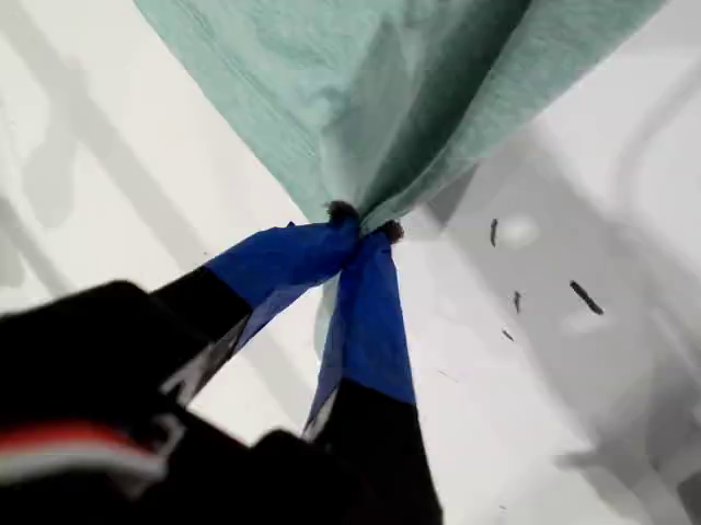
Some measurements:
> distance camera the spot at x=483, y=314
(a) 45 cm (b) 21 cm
(b)
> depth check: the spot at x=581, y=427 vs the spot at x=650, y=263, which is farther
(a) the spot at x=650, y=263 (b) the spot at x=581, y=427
(b)
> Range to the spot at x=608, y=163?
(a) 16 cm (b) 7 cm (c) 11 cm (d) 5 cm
(a)
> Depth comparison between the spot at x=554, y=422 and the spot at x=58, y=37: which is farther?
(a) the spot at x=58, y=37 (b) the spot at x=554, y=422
(a)
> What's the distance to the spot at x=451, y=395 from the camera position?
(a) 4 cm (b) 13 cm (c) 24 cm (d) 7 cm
(c)
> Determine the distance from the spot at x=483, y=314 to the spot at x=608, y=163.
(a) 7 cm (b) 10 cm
(a)
